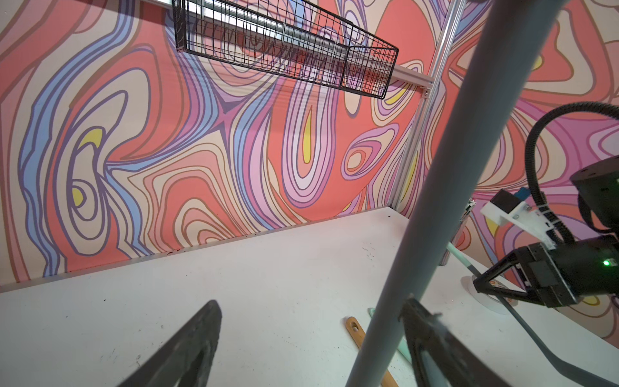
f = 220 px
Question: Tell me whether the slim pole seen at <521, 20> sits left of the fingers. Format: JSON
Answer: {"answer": false}

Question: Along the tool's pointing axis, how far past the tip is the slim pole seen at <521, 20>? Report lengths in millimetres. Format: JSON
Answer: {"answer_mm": 24}

